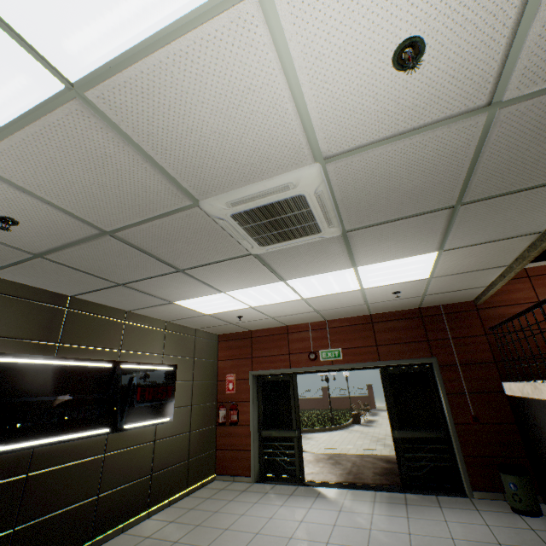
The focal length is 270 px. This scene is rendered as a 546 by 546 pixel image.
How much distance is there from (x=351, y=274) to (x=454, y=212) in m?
1.53

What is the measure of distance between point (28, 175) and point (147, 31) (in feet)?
4.45

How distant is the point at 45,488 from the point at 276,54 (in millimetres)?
5049

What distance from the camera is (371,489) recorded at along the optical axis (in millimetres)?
5180

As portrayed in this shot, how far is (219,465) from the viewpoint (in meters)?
6.32

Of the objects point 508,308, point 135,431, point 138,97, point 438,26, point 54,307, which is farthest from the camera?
point 508,308

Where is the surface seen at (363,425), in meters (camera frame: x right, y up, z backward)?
(5.53, -9.36, -16.78)

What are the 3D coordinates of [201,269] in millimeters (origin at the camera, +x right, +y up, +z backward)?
(-883, 48, -3385)

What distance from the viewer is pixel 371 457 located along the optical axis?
7.26m

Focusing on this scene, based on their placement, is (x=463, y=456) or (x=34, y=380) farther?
(x=463, y=456)

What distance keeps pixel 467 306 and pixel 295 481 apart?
5.13 m

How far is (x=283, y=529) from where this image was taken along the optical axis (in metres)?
3.93

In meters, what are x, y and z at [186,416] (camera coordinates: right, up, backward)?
(-1.83, -3.05, -5.79)

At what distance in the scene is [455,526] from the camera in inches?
147

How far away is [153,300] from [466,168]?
4320 millimetres

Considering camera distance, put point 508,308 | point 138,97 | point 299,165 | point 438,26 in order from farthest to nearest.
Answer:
point 508,308 > point 299,165 > point 138,97 > point 438,26

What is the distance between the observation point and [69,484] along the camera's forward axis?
3586 millimetres

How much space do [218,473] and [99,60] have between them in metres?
7.52

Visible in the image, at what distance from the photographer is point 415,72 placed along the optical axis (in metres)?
1.26

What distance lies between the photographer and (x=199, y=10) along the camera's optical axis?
109cm

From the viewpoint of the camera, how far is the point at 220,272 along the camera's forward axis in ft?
11.5

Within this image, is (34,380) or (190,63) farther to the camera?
(34,380)
